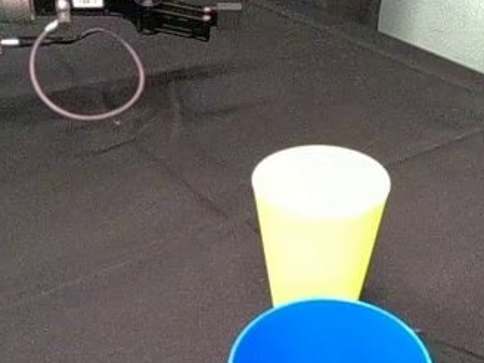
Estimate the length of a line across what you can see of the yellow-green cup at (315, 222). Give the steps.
Physical size ≈ 5.3 cm
Opposite edges: (261, 227), (379, 218)
Size in pixels = sqrt((379 - 261)^2 + (227 - 218)^2) = 118 px
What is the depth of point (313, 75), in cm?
58.7
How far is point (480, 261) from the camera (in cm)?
35.2
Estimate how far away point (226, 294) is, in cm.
33.1
